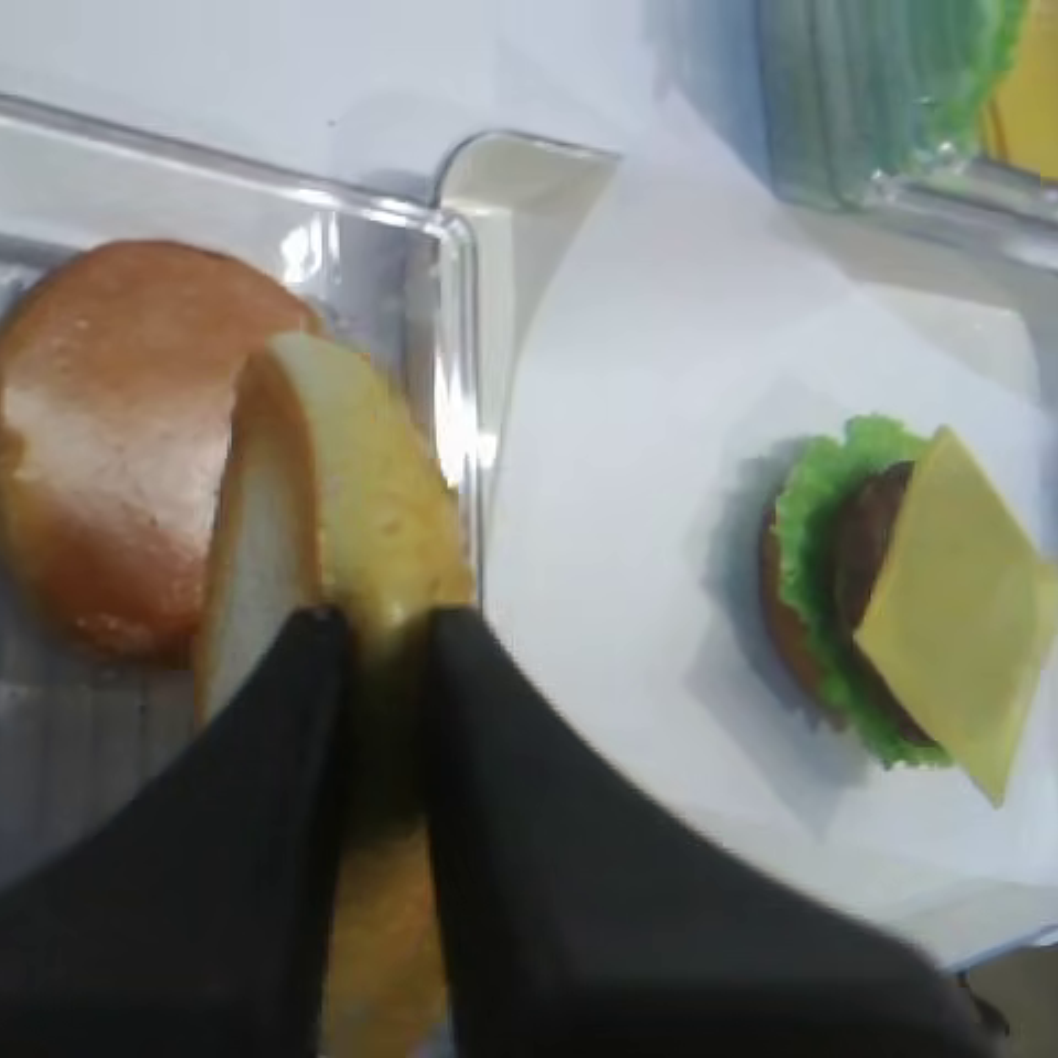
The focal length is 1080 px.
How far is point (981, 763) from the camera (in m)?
0.342
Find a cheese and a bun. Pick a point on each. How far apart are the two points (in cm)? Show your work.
Cheese: at (959, 622), depth ~ 34.4 cm
Bun: at (102, 384), depth ~ 22.5 cm
Gap in the image plane ~ 25.0 cm
Depth gap = 34.4 - 22.5 = 11.9 cm
Straight-line distance = sqrt(gap in the image plane**2 + depth gap**2) = sqrt(25.0**2 + 11.9**2) = 27.7 cm
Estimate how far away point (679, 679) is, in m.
0.339
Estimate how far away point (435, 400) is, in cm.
30.2
